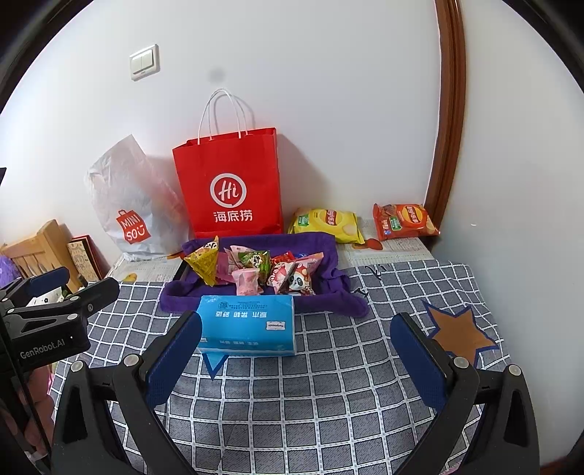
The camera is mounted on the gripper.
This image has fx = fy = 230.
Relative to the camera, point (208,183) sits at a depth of 462 mm.
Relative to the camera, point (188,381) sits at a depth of 274 mm.
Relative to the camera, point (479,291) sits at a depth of 412 mm.
